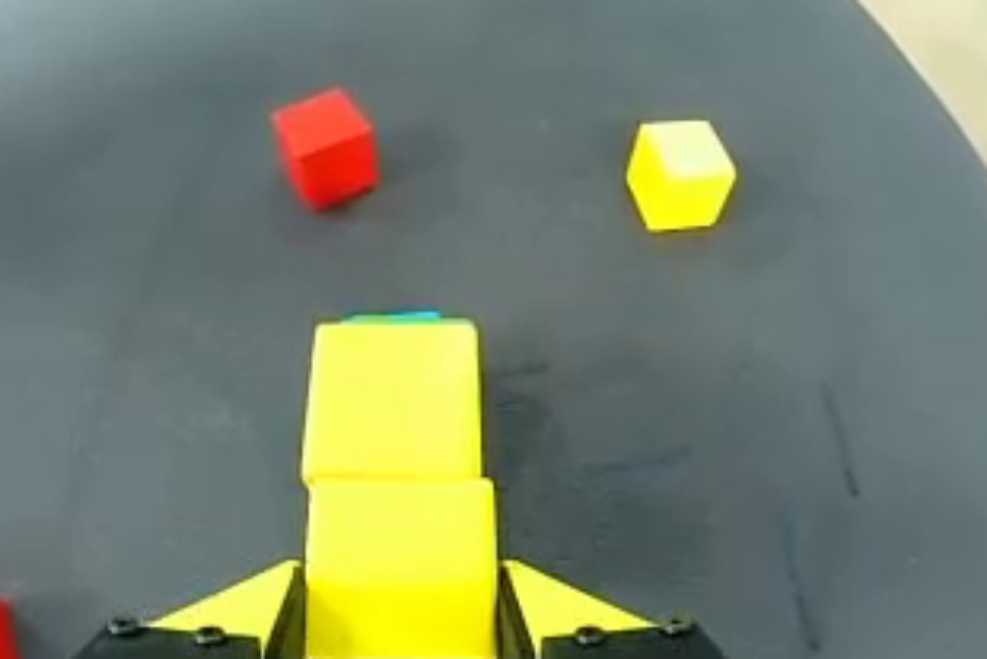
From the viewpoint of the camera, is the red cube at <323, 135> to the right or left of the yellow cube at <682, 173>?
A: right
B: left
B
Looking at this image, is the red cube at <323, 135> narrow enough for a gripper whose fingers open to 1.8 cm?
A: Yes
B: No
B
